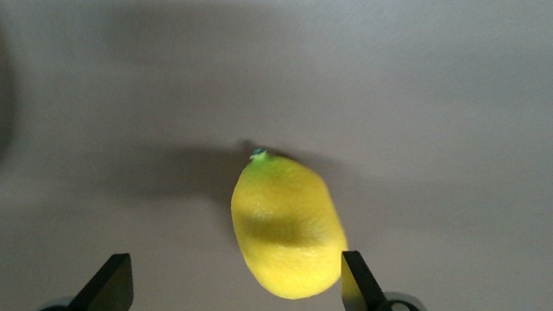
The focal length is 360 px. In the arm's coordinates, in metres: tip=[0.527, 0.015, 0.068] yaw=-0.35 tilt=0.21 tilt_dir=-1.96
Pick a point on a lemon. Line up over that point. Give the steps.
Lemon: pixel (288, 227)
Going straight down, the gripper lands at: (240, 227)
Error right in the picture: about 0.025 m
Error up in the picture: about 0.005 m
Picture right, in the arm's axes = (cos(yaw), sin(yaw)) = (cos(-0.35), sin(-0.35)) = (0.939, -0.343)
Picture up, in the arm's axes = (-sin(yaw), cos(yaw)) = (0.343, 0.939)
Move = error right * picture right + error up * picture up = 0.025 * (0.939, -0.343) + 0.005 * (0.343, 0.939) = (0.025, -0.004) m
Goal = tip + move = (0.527, 0.015) + (0.025, -0.004) = (0.552, 0.011) m
Distance to move = sqrt(0.025^2 + (-0.004)^2) = 0.025 m
Lined up to begin with (within 0.02 m)? 0.025 >= 0.02, so no
